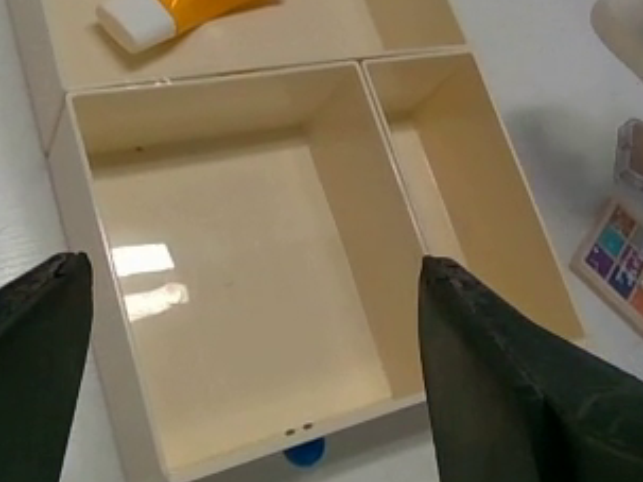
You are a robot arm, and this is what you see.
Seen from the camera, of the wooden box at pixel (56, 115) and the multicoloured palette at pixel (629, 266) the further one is the multicoloured palette.
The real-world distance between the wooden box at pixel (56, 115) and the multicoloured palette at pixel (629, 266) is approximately 367 millimeters.
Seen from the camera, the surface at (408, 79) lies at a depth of 455 millimeters.
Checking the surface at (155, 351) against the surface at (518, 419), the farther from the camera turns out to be the surface at (155, 351).
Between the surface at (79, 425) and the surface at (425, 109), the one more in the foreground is the surface at (79, 425).
